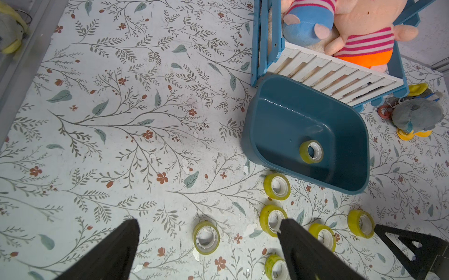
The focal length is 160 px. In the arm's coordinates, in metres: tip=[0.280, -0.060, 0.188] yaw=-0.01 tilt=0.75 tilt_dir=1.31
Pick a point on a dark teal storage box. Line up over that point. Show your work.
Dark teal storage box: at (293, 115)
Where the gripper would land: (189, 197)
Error right in the picture ≈ 0.230 m
Error up in the picture ≈ 0.164 m
Picture right, in the arm's axes = (cos(yaw), sin(yaw)) = (cos(-0.01), sin(-0.01)) = (1.000, -0.010)
Picture up, in the arm's axes = (-sin(yaw), cos(yaw)) = (0.010, 1.000)
Move = error right · picture right + error up · picture up = 0.230 · (1.000, -0.010) + 0.164 · (0.010, 1.000) = (0.232, 0.162) m
Target = tip + move = (0.280, -0.060) + (0.232, 0.162) = (0.512, 0.102) m
Distance to move = √(0.232² + 0.162²) = 0.283 m
Lined up before the move (within 0.02 m)? 0.283 ≥ 0.02, so no
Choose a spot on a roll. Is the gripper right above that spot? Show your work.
Roll: at (276, 184)
Where the gripper would land: (189, 197)
Error right in the picture ≈ 0.171 m
Error up in the picture ≈ 0.021 m
Picture right, in the arm's axes = (cos(yaw), sin(yaw)) = (cos(-0.01), sin(-0.01)) = (1.000, -0.010)
Picture up, in the arm's axes = (-sin(yaw), cos(yaw)) = (0.010, 1.000)
Move = error right · picture right + error up · picture up = 0.171 · (1.000, -0.010) + 0.021 · (0.010, 1.000) = (0.171, 0.019) m
Target = tip + move = (0.280, -0.060) + (0.171, 0.019) = (0.451, -0.041) m
Distance to move = √(0.171² + 0.019²) = 0.172 m
Lined up (within 0.02 m)? 0.172 ≥ 0.02, so no
